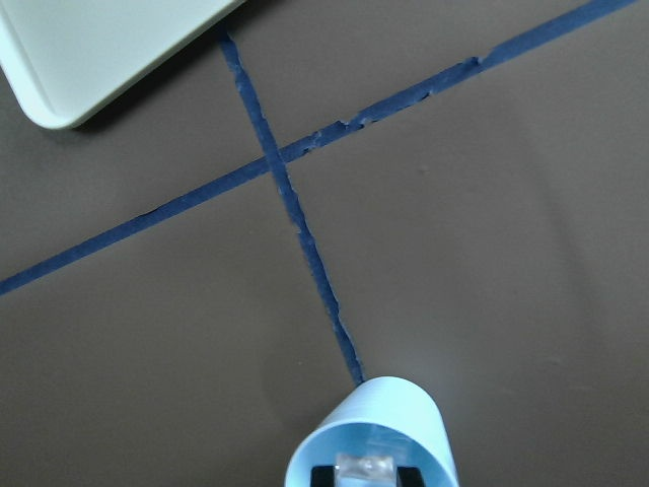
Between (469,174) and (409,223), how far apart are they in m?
0.042

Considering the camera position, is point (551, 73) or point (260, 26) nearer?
point (551, 73)

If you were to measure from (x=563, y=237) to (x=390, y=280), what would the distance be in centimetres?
9.5

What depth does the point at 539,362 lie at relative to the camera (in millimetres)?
256

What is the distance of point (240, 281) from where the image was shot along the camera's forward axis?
0.299 meters

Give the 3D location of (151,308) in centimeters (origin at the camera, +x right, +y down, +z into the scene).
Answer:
(-11.8, 4.5, 31.8)

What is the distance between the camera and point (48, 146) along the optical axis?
33.1cm

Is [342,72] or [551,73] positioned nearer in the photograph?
[551,73]

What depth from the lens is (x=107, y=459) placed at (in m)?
0.338

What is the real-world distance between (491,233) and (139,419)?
0.265 m

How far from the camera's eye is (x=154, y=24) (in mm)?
300

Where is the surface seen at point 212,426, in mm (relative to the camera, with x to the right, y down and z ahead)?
(-76, 123, 313)

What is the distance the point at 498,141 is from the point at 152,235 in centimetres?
22.3

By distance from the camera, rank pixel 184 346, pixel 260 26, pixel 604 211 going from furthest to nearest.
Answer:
pixel 184 346 > pixel 260 26 > pixel 604 211

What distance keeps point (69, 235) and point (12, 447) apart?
0.584 ft

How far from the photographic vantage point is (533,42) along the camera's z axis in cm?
24.5

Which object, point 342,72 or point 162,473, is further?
point 162,473

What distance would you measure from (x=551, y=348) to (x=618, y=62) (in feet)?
0.497

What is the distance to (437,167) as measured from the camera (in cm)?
26.2

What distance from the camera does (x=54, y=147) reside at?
1.081ft

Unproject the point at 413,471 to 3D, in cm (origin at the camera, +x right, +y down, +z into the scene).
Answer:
(3.1, 8.1, 16.5)

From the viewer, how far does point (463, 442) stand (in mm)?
270

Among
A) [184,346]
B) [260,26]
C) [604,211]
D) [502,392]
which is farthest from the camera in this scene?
[184,346]
